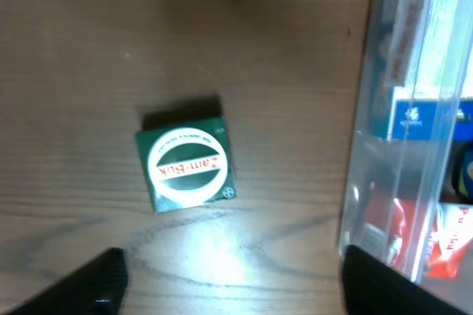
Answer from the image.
- the small green box located at (184, 153) distance (gripper tips) (cm): 11.3
